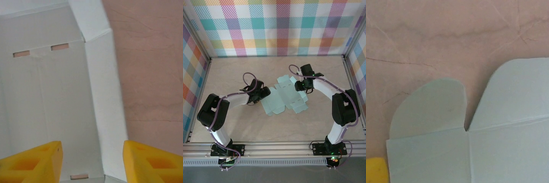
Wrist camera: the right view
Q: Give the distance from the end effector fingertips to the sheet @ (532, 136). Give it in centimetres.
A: 5.9 centimeters
